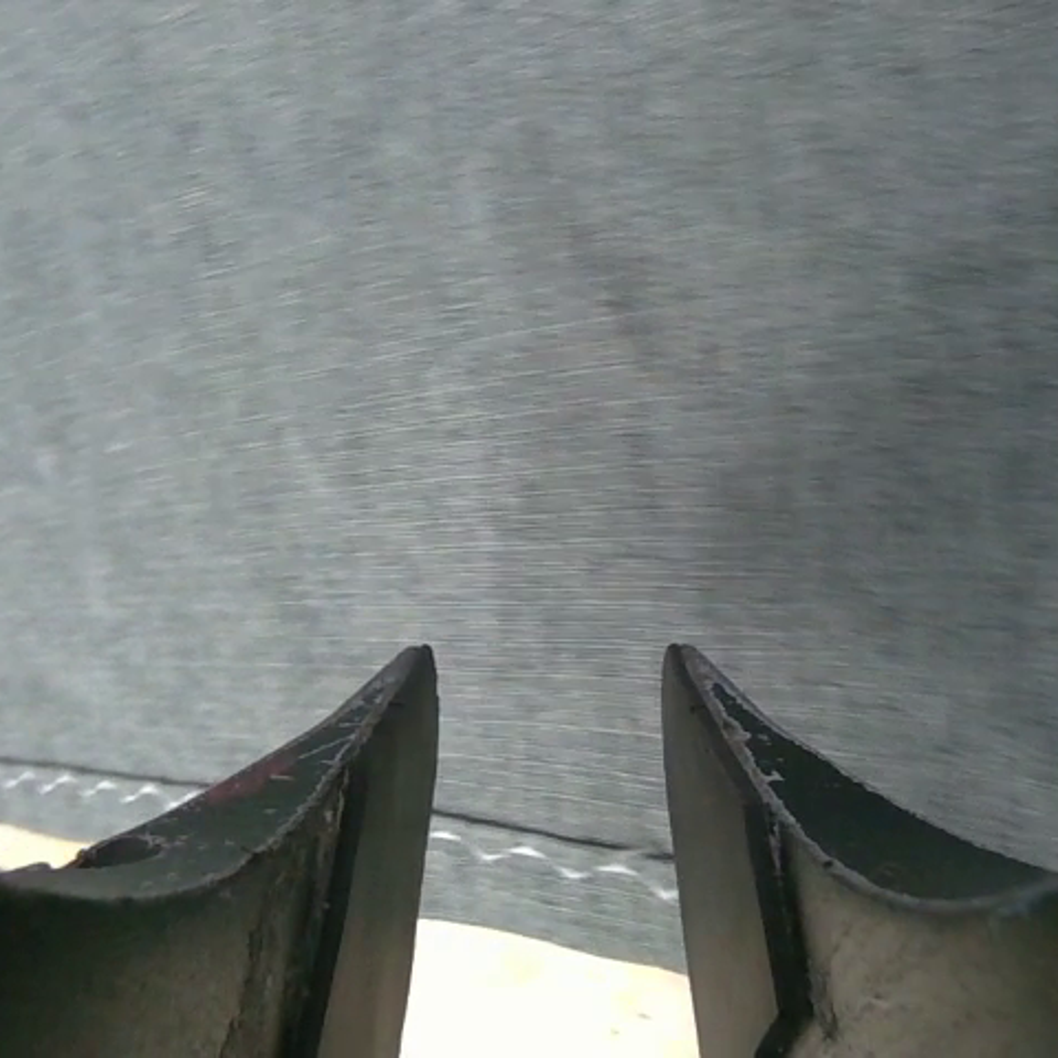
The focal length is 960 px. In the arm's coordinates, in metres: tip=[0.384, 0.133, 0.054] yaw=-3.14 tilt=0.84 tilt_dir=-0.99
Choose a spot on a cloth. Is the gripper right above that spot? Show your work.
Cloth: at (292, 336)
Spot straight below the gripper: (656, 612)
Error right in the picture: about -0.090 m
Error up in the picture: about 0.051 m
Picture right, in the arm's axes = (cos(yaw), sin(yaw)) = (cos(-3.14), sin(-3.14)) = (-1.000, -0.002)
Picture up, in the arm's axes = (-sin(yaw), cos(yaw)) = (0.002, -1.000)
Move = error right * picture right + error up * picture up = -0.090 * (-1.000, -0.002) + 0.051 * (0.002, -1.000) = (0.090, -0.051) m
Target = tip + move = (0.384, 0.133) + (0.090, -0.051) = (0.474, 0.082) m
Length of the move = sqrt(0.090^2 + (-0.051)^2) = 0.103 m
Lined up (within 0.02 m)? 0.103 >= 0.02, so no
